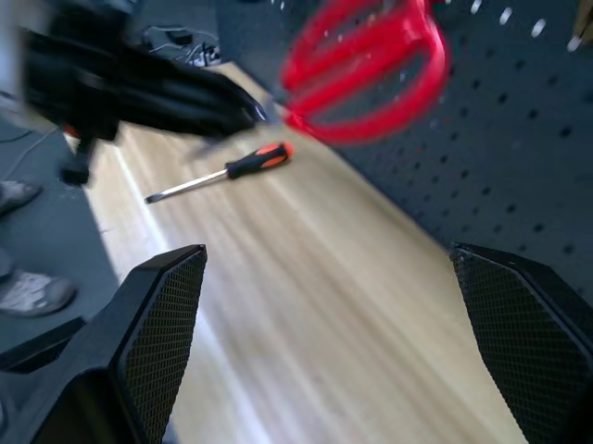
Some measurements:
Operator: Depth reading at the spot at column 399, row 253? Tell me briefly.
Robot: The depth is 0.359 metres.
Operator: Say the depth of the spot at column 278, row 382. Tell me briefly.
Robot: 0.271 metres from the camera.
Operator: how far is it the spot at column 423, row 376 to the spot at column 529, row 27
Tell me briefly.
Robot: About 0.254 metres.
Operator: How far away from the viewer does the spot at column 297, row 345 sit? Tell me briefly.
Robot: 0.291 metres, roughly.
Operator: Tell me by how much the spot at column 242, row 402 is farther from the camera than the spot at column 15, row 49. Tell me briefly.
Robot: 0.102 metres.
